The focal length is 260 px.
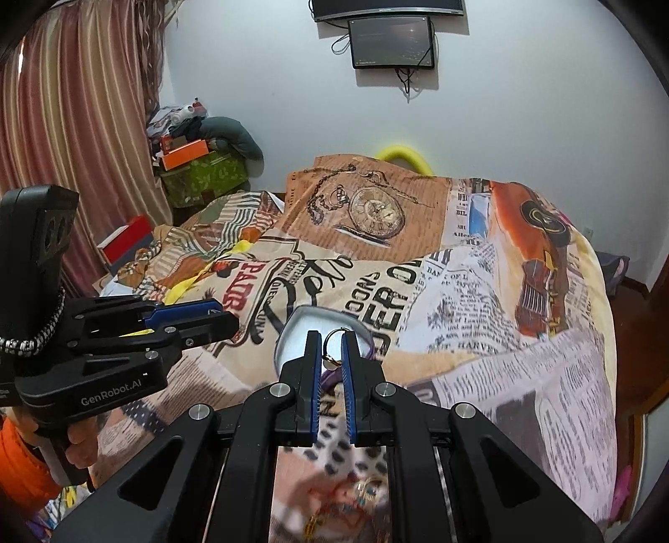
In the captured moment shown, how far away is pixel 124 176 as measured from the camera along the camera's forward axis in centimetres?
123.5

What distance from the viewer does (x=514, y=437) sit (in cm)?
15.1

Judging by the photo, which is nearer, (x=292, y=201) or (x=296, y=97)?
(x=292, y=201)

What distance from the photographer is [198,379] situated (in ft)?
0.815

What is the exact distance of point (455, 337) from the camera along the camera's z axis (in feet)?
0.820

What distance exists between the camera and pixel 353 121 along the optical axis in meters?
1.211

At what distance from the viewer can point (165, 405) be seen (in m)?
0.221

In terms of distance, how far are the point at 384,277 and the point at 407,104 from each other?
1.154 meters

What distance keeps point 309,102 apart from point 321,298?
1359mm

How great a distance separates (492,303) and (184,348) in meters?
0.335

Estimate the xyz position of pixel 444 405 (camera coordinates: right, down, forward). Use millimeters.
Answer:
(98, 107, 178)

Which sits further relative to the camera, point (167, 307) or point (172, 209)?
point (172, 209)

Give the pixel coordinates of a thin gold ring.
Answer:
[333, 353]

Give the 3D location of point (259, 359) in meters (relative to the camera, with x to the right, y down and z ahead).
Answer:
(-0.077, 0.097, 0.284)

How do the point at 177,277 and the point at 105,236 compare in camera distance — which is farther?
the point at 105,236

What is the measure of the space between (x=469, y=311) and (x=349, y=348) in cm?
23.1

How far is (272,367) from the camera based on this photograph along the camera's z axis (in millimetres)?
274

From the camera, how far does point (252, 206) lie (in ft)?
3.282
